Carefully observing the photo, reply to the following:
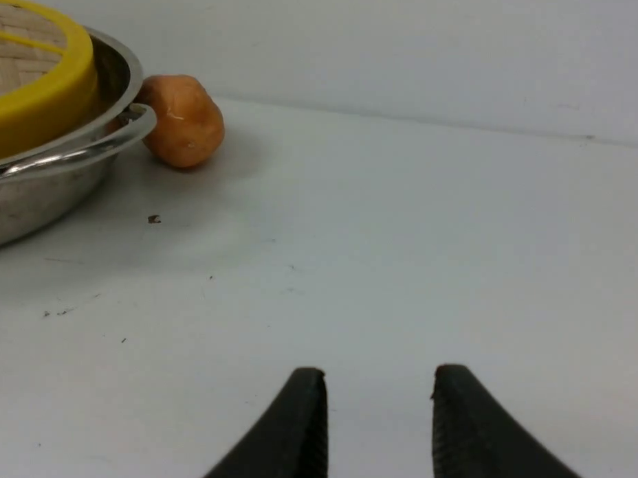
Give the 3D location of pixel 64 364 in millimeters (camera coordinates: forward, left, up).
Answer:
(322, 127, -63)

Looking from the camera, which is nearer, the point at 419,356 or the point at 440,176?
the point at 419,356

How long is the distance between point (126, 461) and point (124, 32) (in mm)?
414

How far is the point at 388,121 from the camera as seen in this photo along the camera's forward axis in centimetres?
56.5

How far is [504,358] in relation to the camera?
0.335 meters

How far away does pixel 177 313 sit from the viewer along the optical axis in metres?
0.354

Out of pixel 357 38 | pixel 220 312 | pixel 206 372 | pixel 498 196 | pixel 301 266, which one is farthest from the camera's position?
pixel 357 38

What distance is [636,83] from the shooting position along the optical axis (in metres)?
0.519

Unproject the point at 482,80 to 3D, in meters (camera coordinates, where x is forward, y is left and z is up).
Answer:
(0.540, -0.143, 0.139)

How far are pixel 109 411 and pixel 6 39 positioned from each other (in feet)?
0.957

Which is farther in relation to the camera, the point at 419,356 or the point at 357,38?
the point at 357,38

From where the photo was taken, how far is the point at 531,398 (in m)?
0.313

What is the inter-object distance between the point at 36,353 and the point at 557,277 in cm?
30.6

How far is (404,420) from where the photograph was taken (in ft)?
0.983

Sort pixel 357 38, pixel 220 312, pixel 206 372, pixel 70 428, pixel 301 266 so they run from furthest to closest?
pixel 357 38 > pixel 301 266 > pixel 220 312 > pixel 206 372 > pixel 70 428

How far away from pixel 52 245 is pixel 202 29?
0.252 meters

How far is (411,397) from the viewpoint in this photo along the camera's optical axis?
31.1 cm

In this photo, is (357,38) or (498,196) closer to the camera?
(498,196)

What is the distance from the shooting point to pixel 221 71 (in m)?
0.578

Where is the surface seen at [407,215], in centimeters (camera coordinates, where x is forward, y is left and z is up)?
(44.4, -6.3, 1.7)

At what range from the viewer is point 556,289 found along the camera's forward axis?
384 mm

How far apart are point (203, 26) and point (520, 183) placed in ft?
0.995

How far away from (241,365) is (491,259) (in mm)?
182
